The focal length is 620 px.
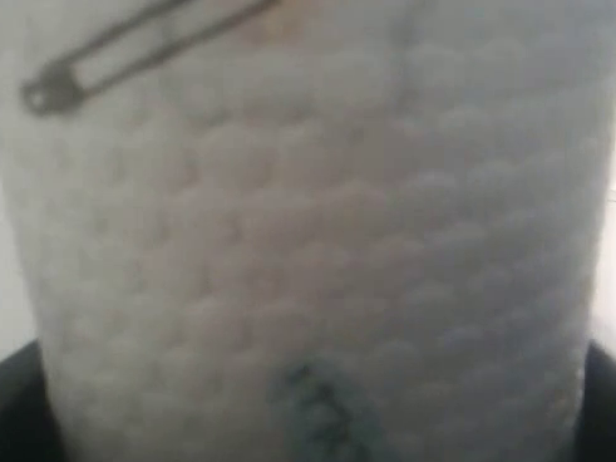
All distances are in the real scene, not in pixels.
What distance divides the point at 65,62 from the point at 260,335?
31 mm

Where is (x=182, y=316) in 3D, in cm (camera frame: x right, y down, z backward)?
(-1.2, 0.8, -6.2)

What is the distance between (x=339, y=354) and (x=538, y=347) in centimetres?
2.4

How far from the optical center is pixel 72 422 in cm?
7.4

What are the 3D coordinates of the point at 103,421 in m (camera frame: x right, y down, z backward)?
(-0.023, 0.021, -0.071)

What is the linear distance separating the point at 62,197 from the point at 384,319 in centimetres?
3.4

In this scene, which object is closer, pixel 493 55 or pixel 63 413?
pixel 493 55

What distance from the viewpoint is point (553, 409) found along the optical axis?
7.6 cm

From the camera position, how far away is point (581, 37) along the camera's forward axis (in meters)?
0.06

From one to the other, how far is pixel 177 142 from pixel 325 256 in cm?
1.7

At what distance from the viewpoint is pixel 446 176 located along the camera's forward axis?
57mm

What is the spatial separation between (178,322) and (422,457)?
30mm

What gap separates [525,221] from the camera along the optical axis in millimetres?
63

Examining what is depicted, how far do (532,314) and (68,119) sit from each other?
0.170 feet

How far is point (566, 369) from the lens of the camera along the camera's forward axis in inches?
2.96

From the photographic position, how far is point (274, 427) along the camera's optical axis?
6.6 centimetres

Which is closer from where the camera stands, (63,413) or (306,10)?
(306,10)

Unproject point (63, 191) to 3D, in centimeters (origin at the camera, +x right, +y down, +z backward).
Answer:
(-2.4, -0.4, -6.1)

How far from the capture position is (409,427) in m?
0.07

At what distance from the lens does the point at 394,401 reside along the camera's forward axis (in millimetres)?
66
